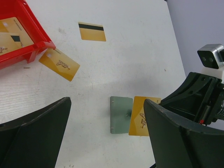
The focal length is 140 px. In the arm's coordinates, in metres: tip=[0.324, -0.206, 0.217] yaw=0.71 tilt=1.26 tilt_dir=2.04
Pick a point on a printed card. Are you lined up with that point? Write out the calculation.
Printed card: at (59, 64)
Going straight down, the gripper lands at: (55, 113)
Error right in the picture ≈ -0.006 m, after correcting for the viewing angle (in raw pixels, the point is right of the landing spot)
Error up in the picture ≈ 0.116 m
Picture right, in the arm's axes = (cos(yaw), sin(yaw)) = (cos(0.71), sin(0.71)) = (0.758, 0.652)
Picture up, in the arm's axes = (-sin(yaw), cos(yaw)) = (-0.652, 0.758)
Move = error right × picture right + error up × picture up = -0.006 × (0.758, 0.652) + 0.116 × (-0.652, 0.758) = (-0.080, 0.084) m
Target = tip + move = (0.324, -0.206) + (-0.080, 0.084) = (0.244, -0.122) m
Distance to move = √((-0.080)² + 0.084²) = 0.116 m
Lined up (within 0.02 m)? 0.116 ≥ 0.02, so no
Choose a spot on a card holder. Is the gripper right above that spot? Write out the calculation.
Card holder: at (120, 114)
Going straight down, the gripper lands at: (55, 113)
Error right in the picture ≈ 0.179 m
Error up in the picture ≈ 0.007 m
Picture right, in the arm's axes = (cos(yaw), sin(yaw)) = (cos(0.71), sin(0.71)) = (0.758, 0.652)
Picture up, in the arm's axes = (-sin(yaw), cos(yaw)) = (-0.652, 0.758)
Move = error right × picture right + error up × picture up = 0.179 × (0.758, 0.652) + 0.007 × (-0.652, 0.758) = (0.131, 0.122) m
Target = tip + move = (0.324, -0.206) + (0.131, 0.122) = (0.455, -0.084) m
Distance to move = √(0.131² + 0.122²) = 0.179 m
Lined up (within 0.02 m)? 0.179 ≥ 0.02, so no
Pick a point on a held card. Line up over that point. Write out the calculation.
Held card: at (140, 115)
Going straight down, the gripper lands at: (55, 113)
Error right in the picture ≈ 0.125 m
Error up in the picture ≈ -0.005 m
Picture right, in the arm's axes = (cos(yaw), sin(yaw)) = (cos(0.71), sin(0.71)) = (0.758, 0.652)
Picture up, in the arm's axes = (-sin(yaw), cos(yaw)) = (-0.652, 0.758)
Move = error right × picture right + error up × picture up = 0.125 × (0.758, 0.652) + (-0.005) × (-0.652, 0.758) = (0.098, 0.078) m
Target = tip + move = (0.324, -0.206) + (0.098, 0.078) = (0.422, -0.128) m
Distance to move = √(0.098² + 0.078²) = 0.125 m
Lined up before moving (within 0.02 m)? 0.125 ≥ 0.02, so no
